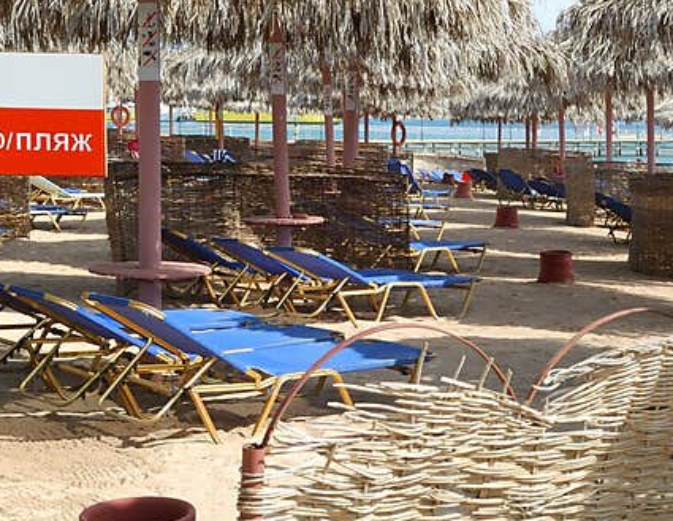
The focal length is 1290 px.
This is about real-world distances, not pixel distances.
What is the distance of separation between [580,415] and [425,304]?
23.5 ft

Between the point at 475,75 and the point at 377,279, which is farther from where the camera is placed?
the point at 475,75

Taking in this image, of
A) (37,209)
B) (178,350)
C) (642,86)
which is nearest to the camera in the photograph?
(178,350)

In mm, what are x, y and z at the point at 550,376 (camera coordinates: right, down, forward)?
(495, 268, 2975)

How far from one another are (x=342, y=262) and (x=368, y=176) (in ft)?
2.59

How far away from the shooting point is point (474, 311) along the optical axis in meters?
9.78

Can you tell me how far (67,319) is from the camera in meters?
5.95

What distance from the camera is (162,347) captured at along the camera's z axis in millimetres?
5949

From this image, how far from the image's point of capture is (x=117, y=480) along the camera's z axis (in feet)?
16.7

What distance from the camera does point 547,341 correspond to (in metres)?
8.47

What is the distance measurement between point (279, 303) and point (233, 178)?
239cm

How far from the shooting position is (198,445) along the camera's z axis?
5659mm

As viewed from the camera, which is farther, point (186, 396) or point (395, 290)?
point (395, 290)

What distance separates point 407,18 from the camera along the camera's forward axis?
10.8m

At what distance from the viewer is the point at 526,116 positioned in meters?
32.9

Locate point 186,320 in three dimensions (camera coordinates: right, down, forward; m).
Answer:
(-0.78, 0.31, 6.66)

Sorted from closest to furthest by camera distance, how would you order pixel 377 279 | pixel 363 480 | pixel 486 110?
pixel 363 480, pixel 377 279, pixel 486 110

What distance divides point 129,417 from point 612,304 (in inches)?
210

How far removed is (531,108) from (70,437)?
25.8 metres

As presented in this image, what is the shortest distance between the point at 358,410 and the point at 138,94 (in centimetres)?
507

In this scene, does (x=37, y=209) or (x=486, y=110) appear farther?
(x=486, y=110)

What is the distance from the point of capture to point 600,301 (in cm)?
1047

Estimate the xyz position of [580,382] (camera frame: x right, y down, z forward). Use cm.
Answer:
(56, 28, 292)
